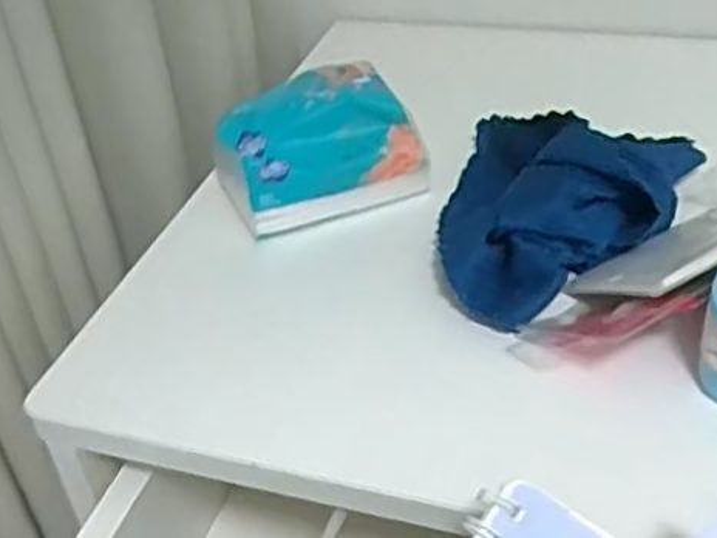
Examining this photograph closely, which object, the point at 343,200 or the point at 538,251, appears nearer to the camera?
the point at 538,251

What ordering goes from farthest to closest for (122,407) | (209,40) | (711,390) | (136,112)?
1. (209,40)
2. (136,112)
3. (122,407)
4. (711,390)

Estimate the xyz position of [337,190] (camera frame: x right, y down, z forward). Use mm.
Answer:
(-13, -48, 583)

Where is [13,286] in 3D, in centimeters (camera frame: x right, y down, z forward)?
(-20.5, 1.1, 55.7)

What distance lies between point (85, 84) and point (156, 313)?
0.547 ft

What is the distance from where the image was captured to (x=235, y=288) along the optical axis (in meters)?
0.563

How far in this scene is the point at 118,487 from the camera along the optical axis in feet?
1.624

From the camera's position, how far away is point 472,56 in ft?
2.993

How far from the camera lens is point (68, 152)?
1.955ft

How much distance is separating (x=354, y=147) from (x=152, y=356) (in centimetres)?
17.7

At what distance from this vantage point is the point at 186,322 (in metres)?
0.543

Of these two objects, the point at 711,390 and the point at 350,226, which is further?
the point at 350,226

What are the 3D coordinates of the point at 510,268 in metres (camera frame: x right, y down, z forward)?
(0.082, 0.000, 0.513)

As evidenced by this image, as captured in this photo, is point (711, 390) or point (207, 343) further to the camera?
point (207, 343)

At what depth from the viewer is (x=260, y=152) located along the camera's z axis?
1.898ft

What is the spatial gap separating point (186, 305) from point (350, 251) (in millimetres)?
104

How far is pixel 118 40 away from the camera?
62.2 cm

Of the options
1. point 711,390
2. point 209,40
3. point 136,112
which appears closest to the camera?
point 711,390

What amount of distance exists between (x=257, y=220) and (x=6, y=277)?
0.494 ft

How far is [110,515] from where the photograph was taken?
0.477 meters

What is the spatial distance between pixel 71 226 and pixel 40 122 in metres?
0.070

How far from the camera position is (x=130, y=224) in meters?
0.652

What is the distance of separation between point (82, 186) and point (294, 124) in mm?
147
